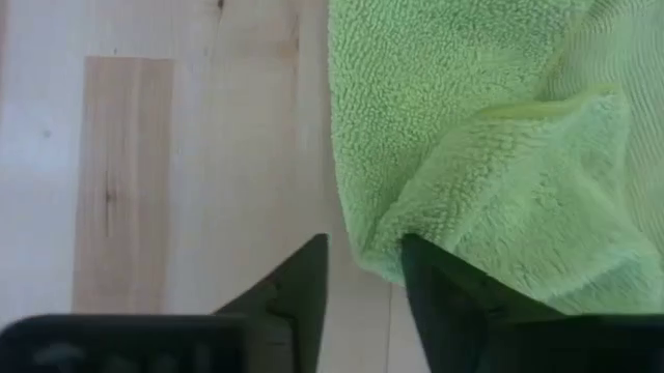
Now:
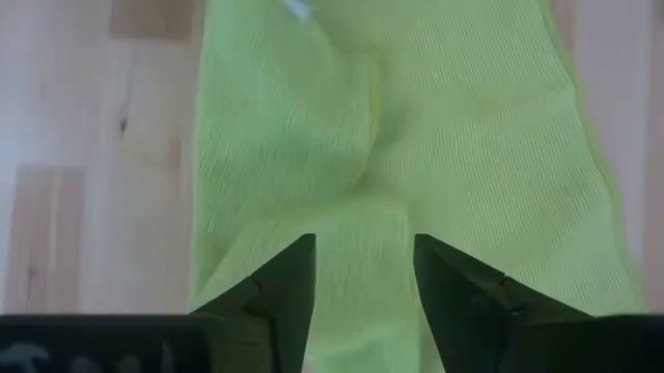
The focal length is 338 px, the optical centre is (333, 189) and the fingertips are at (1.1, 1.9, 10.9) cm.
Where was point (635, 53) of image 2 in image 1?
out of view
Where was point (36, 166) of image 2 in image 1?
[110, 57]
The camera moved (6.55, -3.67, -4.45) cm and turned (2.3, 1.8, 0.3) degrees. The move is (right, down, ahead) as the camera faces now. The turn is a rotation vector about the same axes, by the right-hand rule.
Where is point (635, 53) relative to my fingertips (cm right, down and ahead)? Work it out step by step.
In image 1: out of view, so can't triangulate
Depth ~ 19.3 cm
Right of the camera ~ 17.4 cm
Down from the camera ~ -7.9 cm
From the fingertips = (right, down, depth) - fingertips = (17.4, -7.9, 19.3) - (1.1, 1.9, 10.9) = (16.3, -9.8, 8.4) cm
Would the fingertips close on that exact spot? no
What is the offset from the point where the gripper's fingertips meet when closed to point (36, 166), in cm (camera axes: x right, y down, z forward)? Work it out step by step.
In image 1: (110, 57)
Lens distortion: small
Corrected for the turn = (110, 57) rotated by (-2.3, -1.8, -0.3) degrees = (97, 71)
Shift in y = 71 - 166 = -95 px
Pixels from centre = 71 - 189 = -118 px
Depth = (focal length * move down - pixels from centre * move ahead) / shift = (338 * (-3.67) - (-118) * (-4.45)) / (-95) = (-1240.46 - 525.1) / (-95) = -1765.56 / (-95) = 18.6 cm
Right of the camera ~ -16.6 cm
Down from the camera ~ -1.3 cm
From the fingertips = (right, down, depth) - fingertips = (-16.6, -1.3, 18.6) - (1.1, 1.9, 10.9) = (-17.7, -3.2, 7.7) cm
Would the fingertips close on that exact spot? no
